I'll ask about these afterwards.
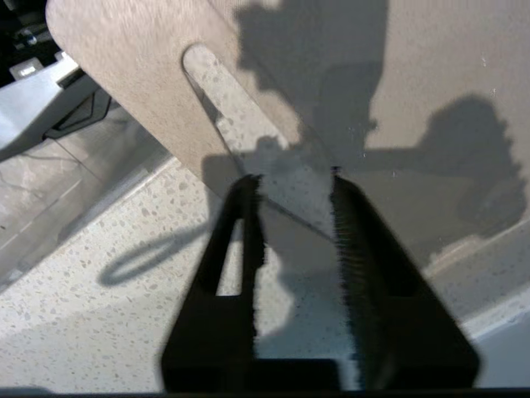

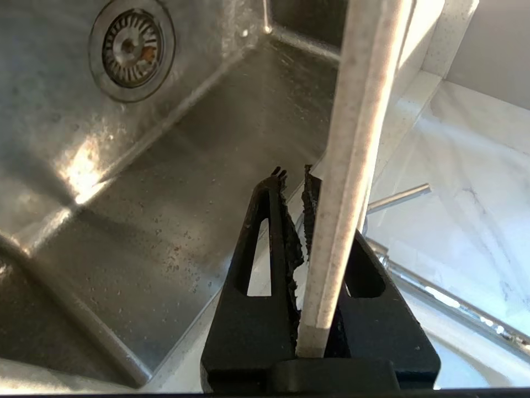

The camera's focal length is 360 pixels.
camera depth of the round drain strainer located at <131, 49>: 38.0 cm
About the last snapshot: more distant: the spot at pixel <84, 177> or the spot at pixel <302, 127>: the spot at pixel <302, 127>
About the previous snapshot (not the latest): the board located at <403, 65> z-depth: 16.5 cm
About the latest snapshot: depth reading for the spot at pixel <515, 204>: 50.4 cm
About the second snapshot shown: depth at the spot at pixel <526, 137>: 56.4 cm
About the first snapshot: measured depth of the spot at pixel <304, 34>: 15.5 cm
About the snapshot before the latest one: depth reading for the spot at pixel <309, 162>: 18.8 cm
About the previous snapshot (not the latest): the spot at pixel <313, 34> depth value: 15.5 cm
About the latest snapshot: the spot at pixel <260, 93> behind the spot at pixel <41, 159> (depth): 15.6 cm
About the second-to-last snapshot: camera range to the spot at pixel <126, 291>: 22.5 cm
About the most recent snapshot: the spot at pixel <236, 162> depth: 45.5 cm
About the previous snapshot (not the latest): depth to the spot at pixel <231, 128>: 17.7 cm
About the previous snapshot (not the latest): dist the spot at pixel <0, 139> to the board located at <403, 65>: 84.8 cm
